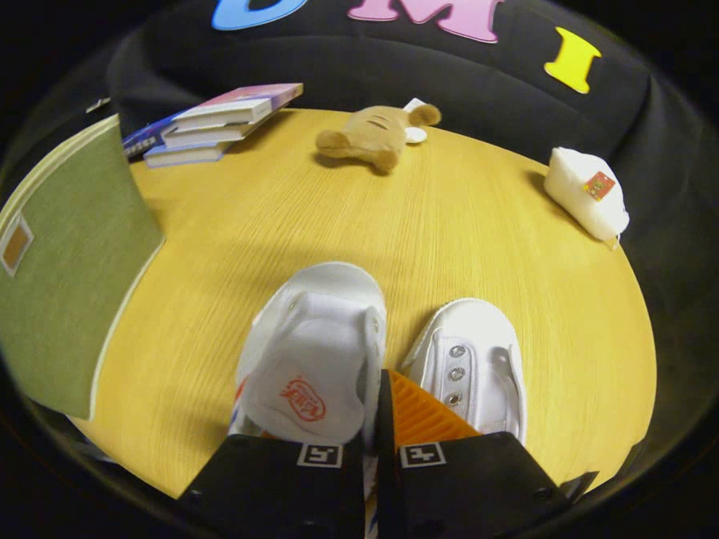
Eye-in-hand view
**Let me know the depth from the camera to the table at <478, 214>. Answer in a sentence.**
The distance from the camera to the table at <478, 214> is 30 centimeters.

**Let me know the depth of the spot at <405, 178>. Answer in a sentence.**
From the viewpoint of this photo, the spot at <405, 178> is 33 centimeters away.

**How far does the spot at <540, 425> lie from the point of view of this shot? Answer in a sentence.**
The spot at <540, 425> appears at a camera distance of 14 centimeters.

